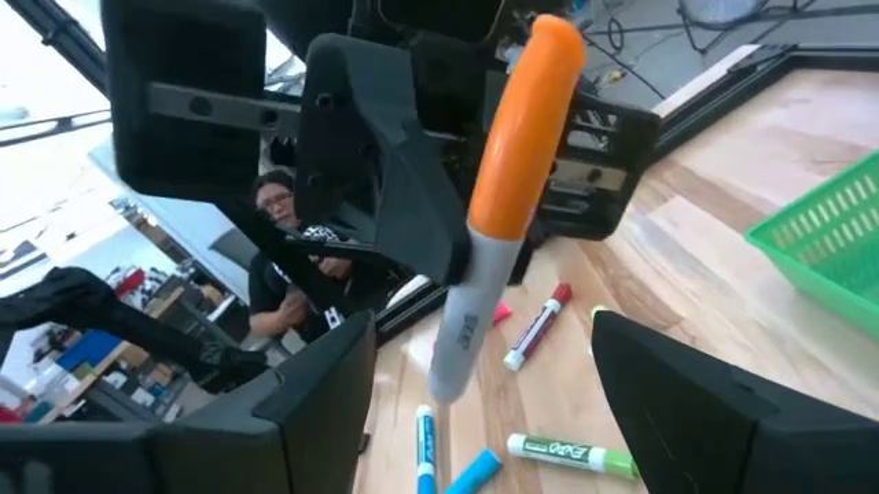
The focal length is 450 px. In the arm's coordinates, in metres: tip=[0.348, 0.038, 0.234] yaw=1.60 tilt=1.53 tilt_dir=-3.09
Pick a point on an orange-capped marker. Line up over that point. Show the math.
Orange-capped marker: at (536, 100)
Where the gripper would land: (484, 326)
Offset right in the picture ≈ 0.035 m
Offset up in the picture ≈ -0.014 m, ignoring height (the point only appears above the landing spot because of the viewpoint)
Picture right, in the arm's axes = (cos(yaw), sin(yaw)) = (cos(1.60), sin(1.60)) = (-0.029, 1.000)
Picture up, in the arm's axes = (-sin(yaw), cos(yaw)) = (-1.000, -0.029)
Move = offset right · picture right + offset up · picture up = 0.035 · (-0.029, 1.000) + (-0.014) · (-1.000, -0.029) = (0.013, 0.035) m
New position = tip + move = (0.348, 0.038) + (0.013, 0.035) = (0.361, 0.073) m
Length of the move = √(0.013² + 0.035²) = 0.037 m
Lined up before the move (within 0.02 m)? 0.037 ≥ 0.02, so no
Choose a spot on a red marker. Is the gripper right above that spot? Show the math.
Red marker: at (523, 349)
Where the gripper would land: (484, 326)
Offset right in the picture ≈ -0.066 m, ignoring height (the point only appears right of the landing spot because of the viewpoint)
Offset up in the picture ≈ 0.309 m, ignoring height (the point only appears below the landing spot because of the viewpoint)
Picture right, in the arm's axes = (cos(yaw), sin(yaw)) = (cos(1.60), sin(1.60)) = (-0.029, 1.000)
Picture up, in the arm's axes = (-sin(yaw), cos(yaw)) = (-1.000, -0.029)
Move = offset right · picture right + offset up · picture up = -0.066 · (-0.029, 1.000) + 0.309 · (-1.000, -0.029) = (-0.307, -0.075) m
New position = tip + move = (0.348, 0.038) + (-0.307, -0.075) = (0.041, -0.037) m
Length of the move = √((-0.307)² + (-0.075)²) = 0.316 m
Lined up (within 0.02 m)? 0.316 ≥ 0.02, so no
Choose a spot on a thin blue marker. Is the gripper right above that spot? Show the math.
Thin blue marker: at (422, 416)
Where the gripper would land: (484, 326)
Offset right in the picture ≈ -0.204 m
Offset up in the picture ≈ 0.295 m, ignoring height (the point only appears below the landing spot because of the viewpoint)
Picture right, in the arm's axes = (cos(yaw), sin(yaw)) = (cos(1.60), sin(1.60)) = (-0.029, 1.000)
Picture up, in the arm's axes = (-sin(yaw), cos(yaw)) = (-1.000, -0.029)
Move = offset right · picture right + offset up · picture up = -0.204 · (-0.029, 1.000) + 0.295 · (-1.000, -0.029) = (-0.289, -0.213) m
New position = tip + move = (0.348, 0.038) + (-0.289, -0.213) = (0.059, -0.175) m
Length of the move = √((-0.289)² + (-0.213)²) = 0.359 m
Lined up (within 0.02 m)? 0.359 ≥ 0.02, so no
